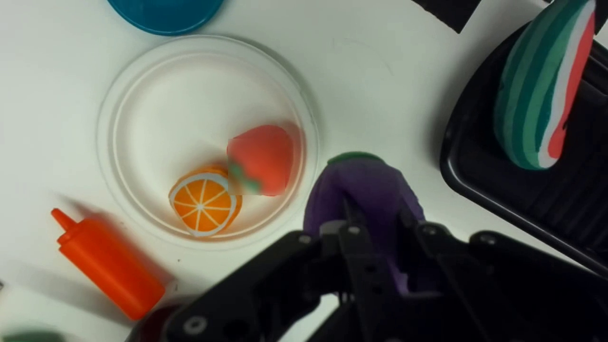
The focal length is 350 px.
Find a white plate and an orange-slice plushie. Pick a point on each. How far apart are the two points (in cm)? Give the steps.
White plate: at (161, 90), depth ≈ 28.6 cm
Orange-slice plushie: at (202, 204), depth ≈ 26.2 cm
Gap in the image plane ≈ 9.9 cm
Depth gap = 28.6 - 26.2 = 2.4 cm
Distance = sqrt(gap in the image plane^2 + depth gap^2) = sqrt(9.9^2 + 2.4^2) = 10.2 cm
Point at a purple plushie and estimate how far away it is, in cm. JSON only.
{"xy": [363, 185], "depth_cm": 15.8}
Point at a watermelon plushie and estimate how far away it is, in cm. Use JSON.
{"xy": [532, 105], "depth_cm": 24.5}
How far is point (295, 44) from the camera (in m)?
0.284
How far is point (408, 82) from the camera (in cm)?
29.8
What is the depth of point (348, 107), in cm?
30.0
